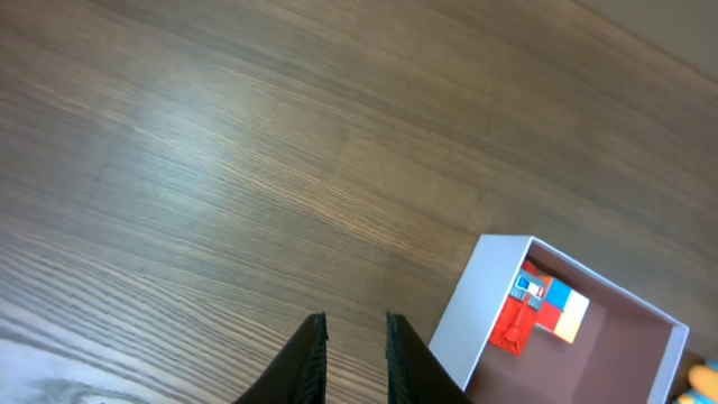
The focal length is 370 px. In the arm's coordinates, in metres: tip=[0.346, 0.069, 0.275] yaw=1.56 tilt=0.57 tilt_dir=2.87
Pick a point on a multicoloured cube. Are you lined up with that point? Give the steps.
Multicoloured cube: at (564, 306)
Where the gripper would land: (312, 261)
Gap right in the picture ≈ 0.252 m
Gap up in the picture ≈ -0.041 m
Picture right, in the arm's axes = (cos(yaw), sin(yaw)) = (cos(1.56), sin(1.56)) = (0.011, 1.000)
Picture up, in the arm's axes = (-sin(yaw), cos(yaw)) = (-1.000, 0.011)
Move = gap right * picture right + gap up * picture up = 0.252 * (0.011, 1.000) + (-0.041) * (-1.000, 0.011) = (0.044, 0.252) m
Target = tip + move = (0.346, 0.069) + (0.044, 0.252) = (0.390, 0.321) m
Distance to move = sqrt(0.044^2 + 0.252^2) = 0.256 m
Lined up (within 0.02 m)? 0.256 >= 0.02, so no
